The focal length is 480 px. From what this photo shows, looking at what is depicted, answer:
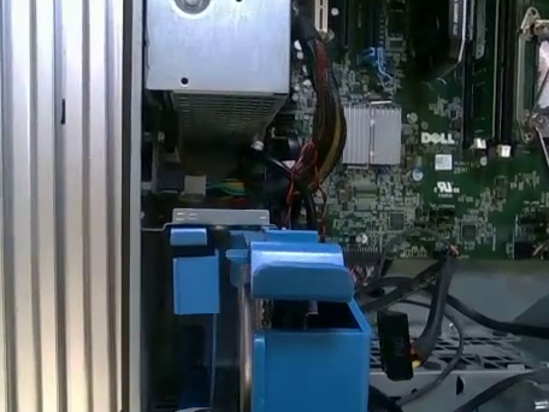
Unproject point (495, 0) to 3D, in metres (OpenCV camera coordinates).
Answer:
(0.156, -0.145, 0.364)

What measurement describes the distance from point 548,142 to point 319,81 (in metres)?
0.215

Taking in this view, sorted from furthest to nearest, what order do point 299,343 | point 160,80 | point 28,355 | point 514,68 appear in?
point 514,68
point 28,355
point 160,80
point 299,343

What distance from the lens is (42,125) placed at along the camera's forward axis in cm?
34.7

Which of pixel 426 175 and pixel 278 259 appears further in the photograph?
pixel 426 175

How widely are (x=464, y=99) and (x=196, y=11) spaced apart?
0.817ft

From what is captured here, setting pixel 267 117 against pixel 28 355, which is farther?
pixel 28 355

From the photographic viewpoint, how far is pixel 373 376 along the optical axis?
0.935 ft

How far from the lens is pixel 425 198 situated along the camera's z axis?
14.88 inches

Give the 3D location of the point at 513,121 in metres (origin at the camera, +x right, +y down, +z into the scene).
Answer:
(0.180, -0.064, 0.383)

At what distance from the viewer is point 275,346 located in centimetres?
9.0

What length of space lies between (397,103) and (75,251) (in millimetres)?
268

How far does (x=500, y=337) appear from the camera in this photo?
373 mm

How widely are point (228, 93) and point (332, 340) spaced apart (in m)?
0.144

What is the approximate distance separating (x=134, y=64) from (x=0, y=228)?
0.212 meters

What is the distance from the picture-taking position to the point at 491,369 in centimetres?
30.0

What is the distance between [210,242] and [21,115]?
221 mm

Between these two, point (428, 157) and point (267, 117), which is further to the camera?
point (428, 157)

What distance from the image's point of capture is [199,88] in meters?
0.207

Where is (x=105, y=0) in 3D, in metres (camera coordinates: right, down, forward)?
(-0.129, -0.156, 0.363)

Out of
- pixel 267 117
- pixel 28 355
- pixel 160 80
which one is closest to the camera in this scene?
pixel 160 80

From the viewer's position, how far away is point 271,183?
0.981ft

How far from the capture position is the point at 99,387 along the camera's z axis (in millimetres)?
344
